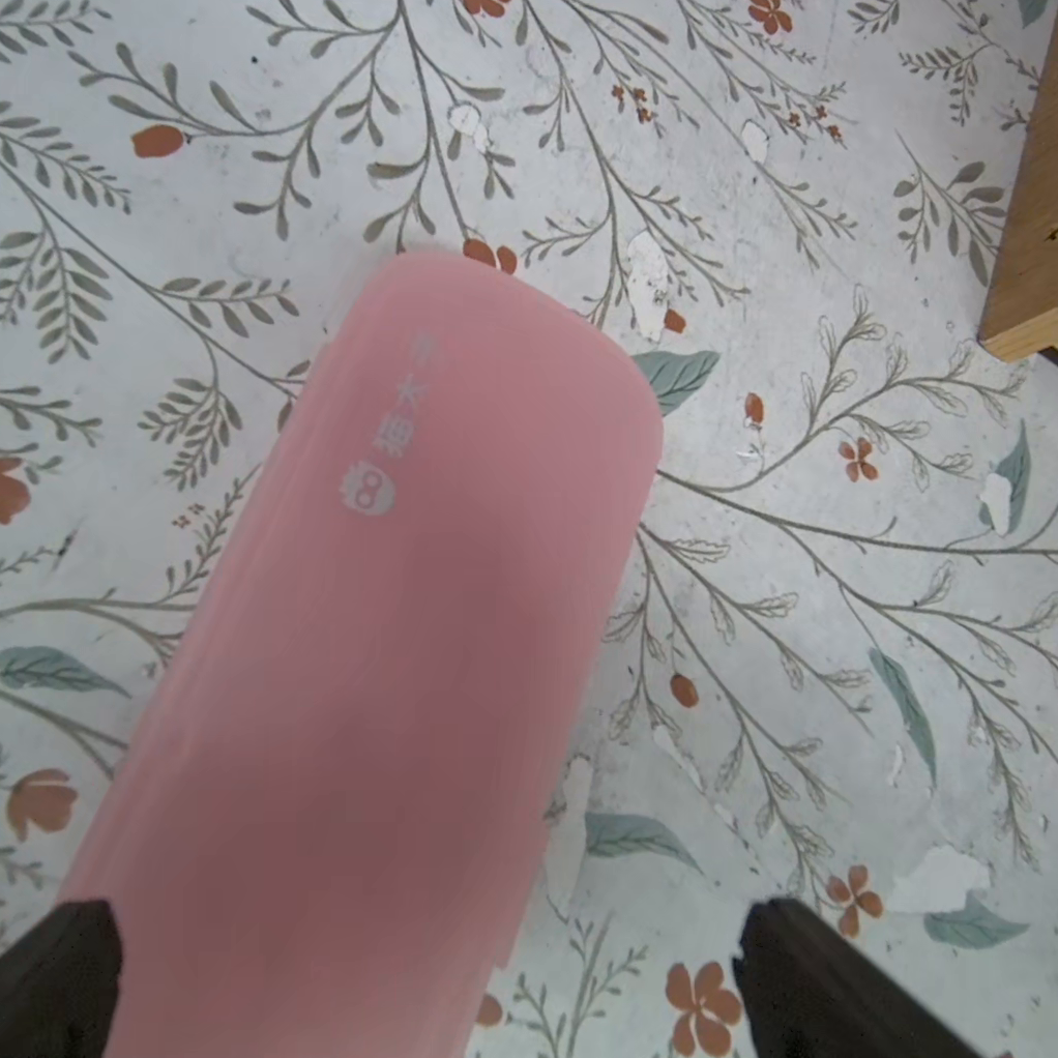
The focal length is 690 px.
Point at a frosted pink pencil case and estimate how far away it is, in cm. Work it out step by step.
Location: (313, 845)
Edge pixels: (169, 673), (544, 820)
Size in pixels = sqrt((544 - 169)**2 + (820 - 673)**2) = 403 px
Actual size ~ 8.0 cm
Depth = focal length * actual size / size in pixels = 690 * 8.0 / 403 = 13.7 cm
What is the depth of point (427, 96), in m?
0.17
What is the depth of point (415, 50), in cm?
17.1
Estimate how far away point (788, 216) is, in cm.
19.0
